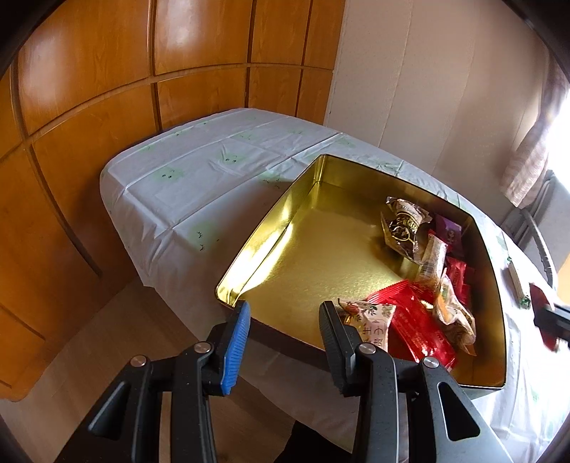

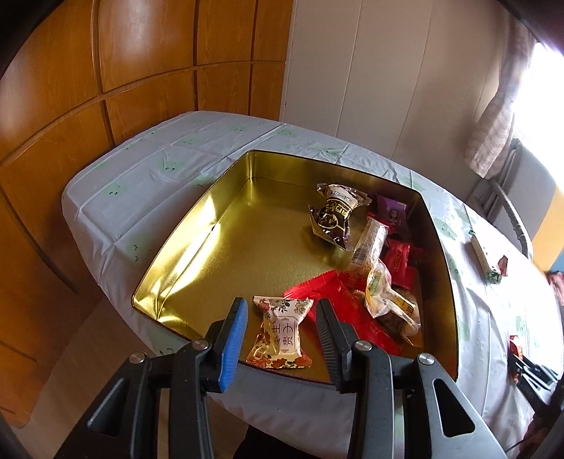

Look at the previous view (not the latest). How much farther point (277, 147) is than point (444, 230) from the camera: 0.156 m.
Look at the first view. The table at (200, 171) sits 0.332 m from the camera.
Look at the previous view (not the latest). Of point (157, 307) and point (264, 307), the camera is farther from point (157, 307).
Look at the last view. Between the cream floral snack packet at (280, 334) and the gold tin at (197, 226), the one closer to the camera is the cream floral snack packet.
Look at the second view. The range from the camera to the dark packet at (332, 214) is 0.247 m.
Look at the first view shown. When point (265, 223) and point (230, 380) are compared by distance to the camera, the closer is point (230, 380).
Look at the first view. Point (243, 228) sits 0.252 m from the camera.
